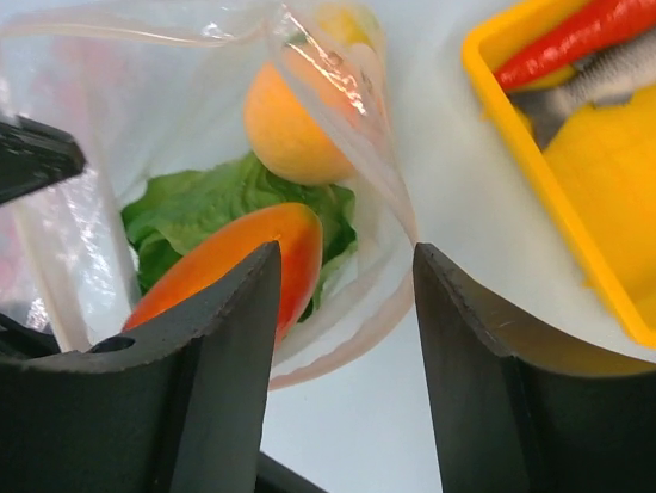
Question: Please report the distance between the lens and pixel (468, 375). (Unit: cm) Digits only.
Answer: 9.0

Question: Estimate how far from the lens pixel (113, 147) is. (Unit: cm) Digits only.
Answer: 41.2

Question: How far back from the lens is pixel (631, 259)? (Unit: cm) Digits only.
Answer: 37.4

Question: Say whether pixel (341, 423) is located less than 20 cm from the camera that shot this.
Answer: no

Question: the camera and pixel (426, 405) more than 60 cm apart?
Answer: no

